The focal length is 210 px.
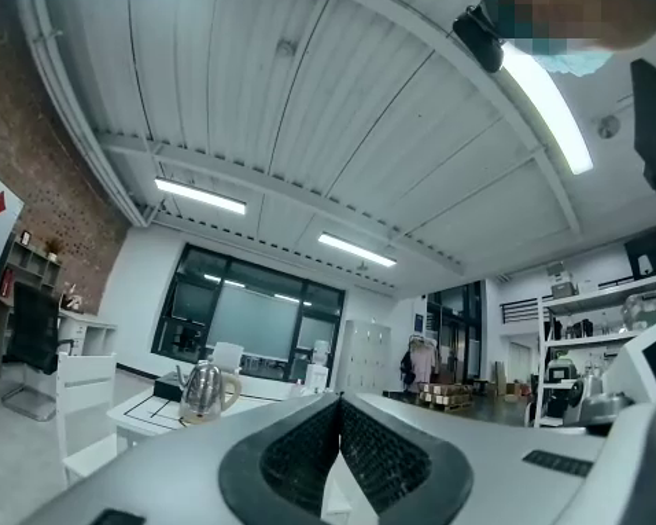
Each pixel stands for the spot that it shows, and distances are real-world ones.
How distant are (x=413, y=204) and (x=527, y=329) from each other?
26.325 feet

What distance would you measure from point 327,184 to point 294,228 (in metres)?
1.180

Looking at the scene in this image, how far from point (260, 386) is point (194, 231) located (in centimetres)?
306.7

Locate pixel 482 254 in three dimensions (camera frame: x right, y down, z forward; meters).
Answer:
(2.349, -0.175, 2.757)

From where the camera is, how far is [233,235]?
12.450ft

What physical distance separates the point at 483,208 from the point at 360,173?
1421 mm

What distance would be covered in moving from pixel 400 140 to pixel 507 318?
893.9cm

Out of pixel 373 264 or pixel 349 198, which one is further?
pixel 373 264

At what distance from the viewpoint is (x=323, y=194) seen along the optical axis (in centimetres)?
247.1

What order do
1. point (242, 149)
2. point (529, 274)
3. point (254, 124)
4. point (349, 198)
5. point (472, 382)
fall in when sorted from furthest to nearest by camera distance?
point (529, 274), point (472, 382), point (349, 198), point (242, 149), point (254, 124)

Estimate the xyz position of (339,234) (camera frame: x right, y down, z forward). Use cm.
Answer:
(17.7, -43.5, 321.2)

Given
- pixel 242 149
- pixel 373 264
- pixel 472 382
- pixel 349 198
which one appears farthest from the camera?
pixel 472 382

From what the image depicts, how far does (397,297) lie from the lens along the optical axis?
469.4 cm

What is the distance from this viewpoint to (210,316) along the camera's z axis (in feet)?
11.395

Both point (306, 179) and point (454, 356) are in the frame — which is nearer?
point (306, 179)

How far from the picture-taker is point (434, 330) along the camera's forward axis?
5.322 m

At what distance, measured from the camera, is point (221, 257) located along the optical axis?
3960 mm

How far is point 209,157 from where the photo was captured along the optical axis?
2099 mm

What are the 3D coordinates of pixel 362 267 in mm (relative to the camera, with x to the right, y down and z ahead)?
(551, 71, 3264)

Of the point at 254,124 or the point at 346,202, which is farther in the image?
the point at 346,202

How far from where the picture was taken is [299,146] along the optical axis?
1.906m

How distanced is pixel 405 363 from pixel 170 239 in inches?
213.66

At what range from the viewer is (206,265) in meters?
3.788
